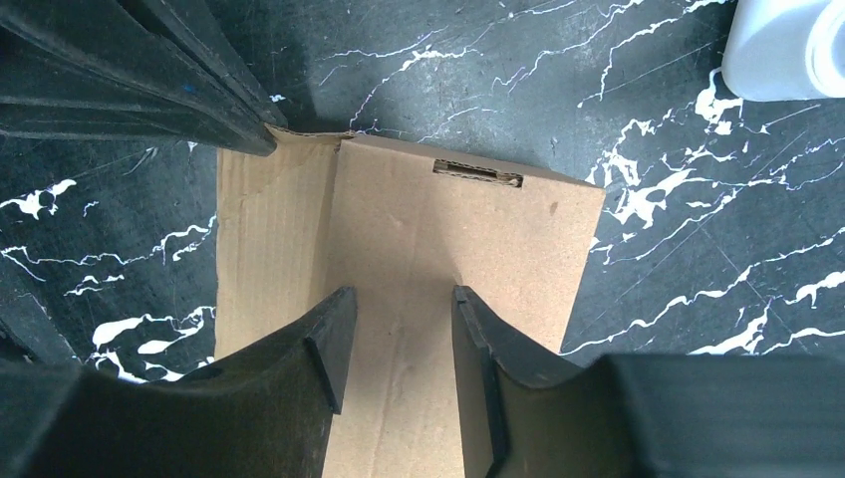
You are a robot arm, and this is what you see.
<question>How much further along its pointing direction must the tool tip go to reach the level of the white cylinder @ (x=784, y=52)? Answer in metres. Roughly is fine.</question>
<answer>0.06 m</answer>
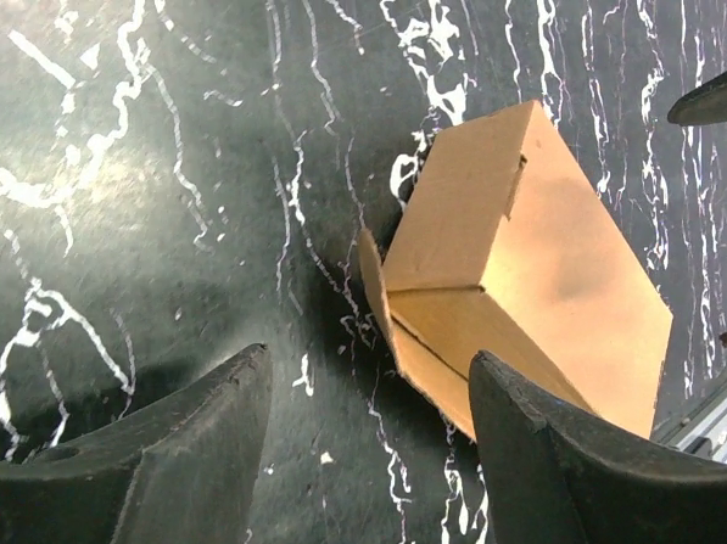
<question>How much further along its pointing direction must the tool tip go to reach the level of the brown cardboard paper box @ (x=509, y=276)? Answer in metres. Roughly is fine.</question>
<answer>0.05 m</answer>
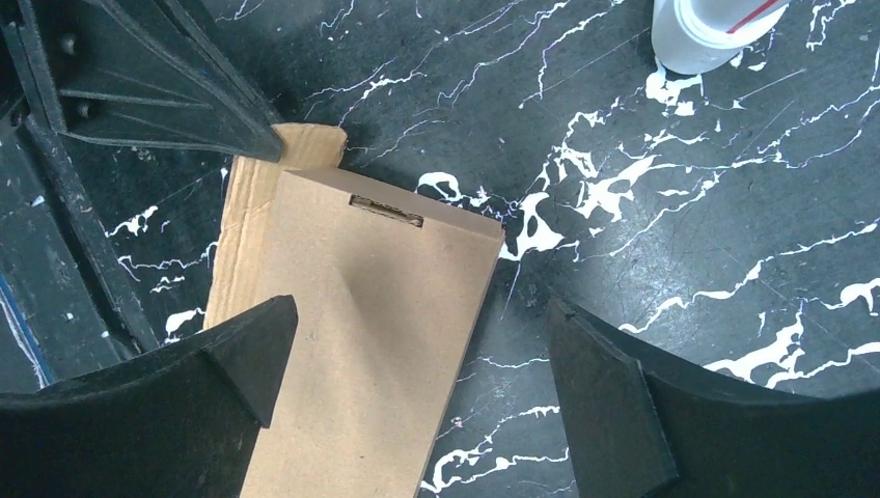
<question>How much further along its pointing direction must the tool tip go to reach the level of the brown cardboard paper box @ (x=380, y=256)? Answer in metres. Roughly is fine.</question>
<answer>0.03 m</answer>
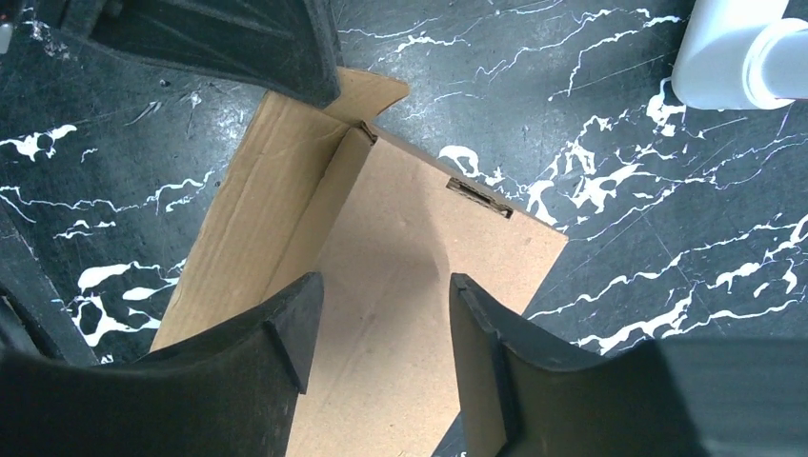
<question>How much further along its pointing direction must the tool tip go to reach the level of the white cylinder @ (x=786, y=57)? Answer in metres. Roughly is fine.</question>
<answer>0.06 m</answer>
